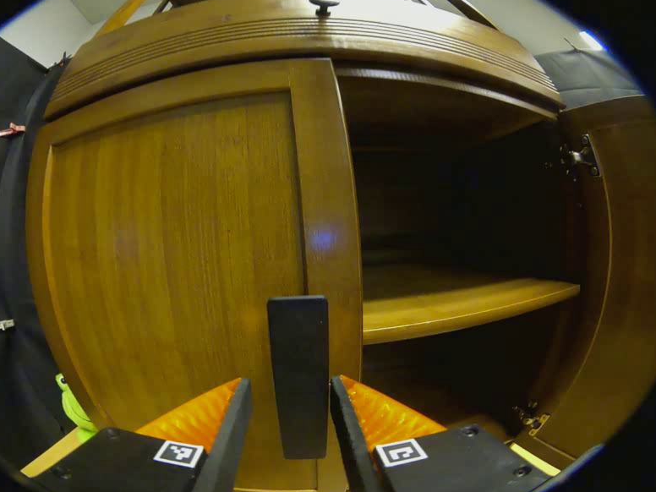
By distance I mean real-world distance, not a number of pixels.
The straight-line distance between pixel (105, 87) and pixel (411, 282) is 0.390 m.
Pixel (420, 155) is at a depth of 0.510 m.
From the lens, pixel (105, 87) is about 0.129 m away.
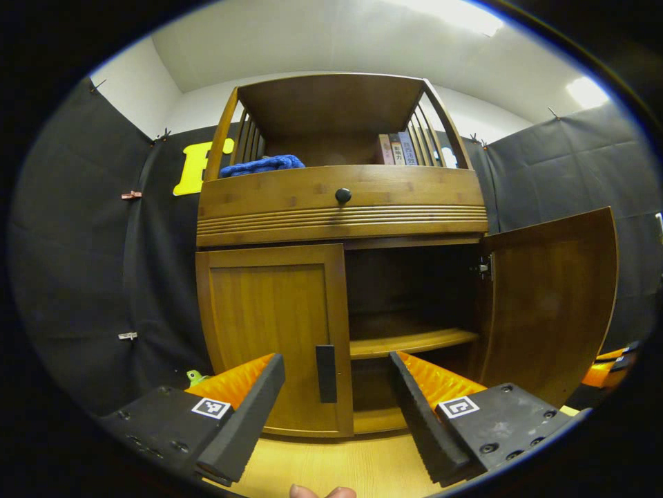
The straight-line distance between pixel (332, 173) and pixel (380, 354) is 0.377 m.
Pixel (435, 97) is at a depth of 0.414 m.
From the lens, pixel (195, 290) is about 0.756 m away.
